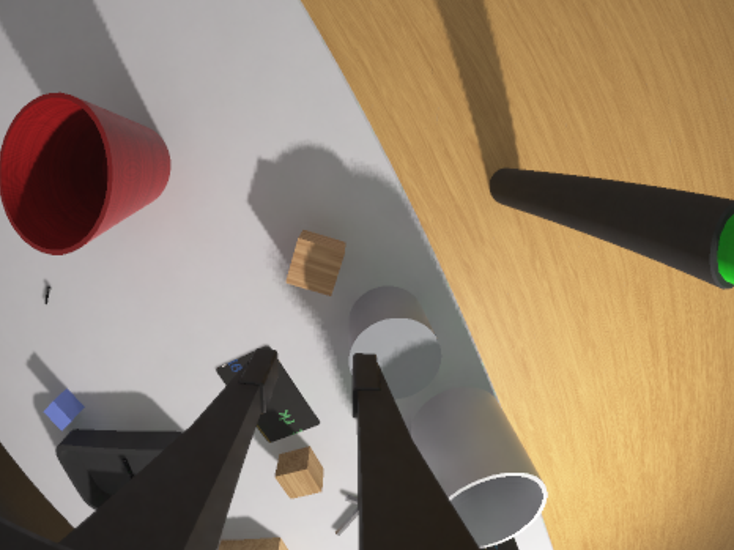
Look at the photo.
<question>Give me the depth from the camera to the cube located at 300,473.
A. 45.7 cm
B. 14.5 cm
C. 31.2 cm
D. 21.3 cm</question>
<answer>C. 31.2 cm</answer>
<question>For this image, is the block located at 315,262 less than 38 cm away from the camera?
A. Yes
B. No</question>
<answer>A. Yes</answer>
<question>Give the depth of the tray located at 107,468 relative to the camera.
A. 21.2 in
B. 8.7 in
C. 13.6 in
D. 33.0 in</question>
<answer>C. 13.6 in</answer>
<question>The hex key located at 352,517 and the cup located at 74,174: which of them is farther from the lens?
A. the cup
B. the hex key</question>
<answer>B. the hex key</answer>
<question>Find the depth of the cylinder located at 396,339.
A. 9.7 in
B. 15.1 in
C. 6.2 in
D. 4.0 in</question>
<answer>A. 9.7 in</answer>
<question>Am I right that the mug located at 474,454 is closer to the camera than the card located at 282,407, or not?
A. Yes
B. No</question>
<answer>A. Yes</answer>
